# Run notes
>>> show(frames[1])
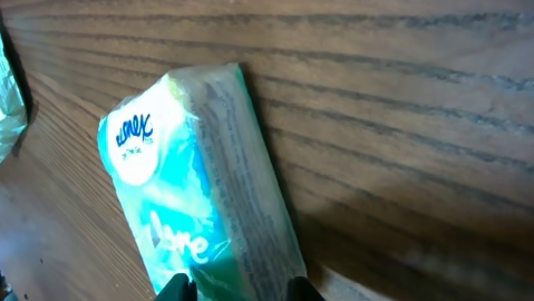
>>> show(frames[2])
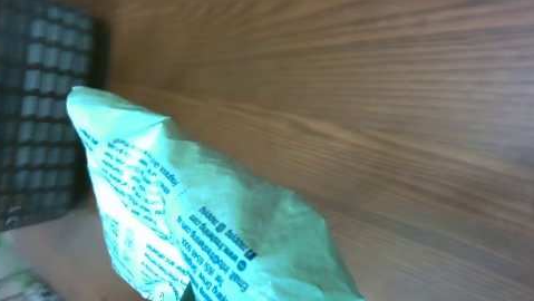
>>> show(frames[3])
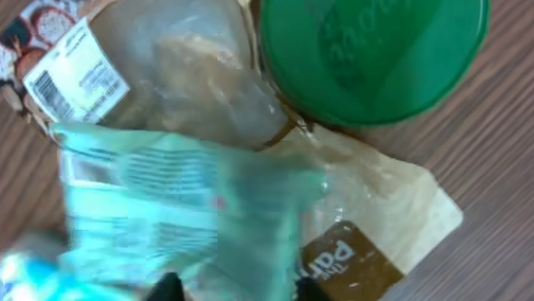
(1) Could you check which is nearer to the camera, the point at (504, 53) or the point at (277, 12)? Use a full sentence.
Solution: Looking at the point at (504, 53) and the point at (277, 12), what sits nearer the lens is the point at (277, 12).
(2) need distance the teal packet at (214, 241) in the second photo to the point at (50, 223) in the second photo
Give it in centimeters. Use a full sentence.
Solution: The vector from the teal packet at (214, 241) in the second photo to the point at (50, 223) in the second photo has a length of 77.1 cm.
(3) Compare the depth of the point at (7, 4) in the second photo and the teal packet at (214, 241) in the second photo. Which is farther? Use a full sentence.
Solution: Of the point at (7, 4) in the second photo and the teal packet at (214, 241) in the second photo, the one sitting further away is the point at (7, 4) in the second photo.
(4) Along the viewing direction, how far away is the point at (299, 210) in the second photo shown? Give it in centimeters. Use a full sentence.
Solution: The point at (299, 210) in the second photo shown sits 7.9 cm from the camera.
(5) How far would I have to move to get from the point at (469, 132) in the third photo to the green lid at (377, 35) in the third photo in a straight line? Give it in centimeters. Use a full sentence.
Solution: The Euclidean distance from the point at (469, 132) in the third photo to the green lid at (377, 35) in the third photo measures 11.6 cm.
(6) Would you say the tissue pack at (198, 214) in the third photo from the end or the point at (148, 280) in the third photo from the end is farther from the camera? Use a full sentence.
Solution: Of the tissue pack at (198, 214) in the third photo from the end and the point at (148, 280) in the third photo from the end, the more distant from the viewpoint is the point at (148, 280) in the third photo from the end.
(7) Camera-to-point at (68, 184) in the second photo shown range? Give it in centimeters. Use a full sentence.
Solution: From where the picture was taken, the point at (68, 184) in the second photo shown is about 56.7 cm away.
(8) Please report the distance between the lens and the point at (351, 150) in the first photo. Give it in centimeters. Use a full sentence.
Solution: The depth of the point at (351, 150) in the first photo is 8.8 cm.
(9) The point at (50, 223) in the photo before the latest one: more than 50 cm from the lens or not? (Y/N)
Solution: Y
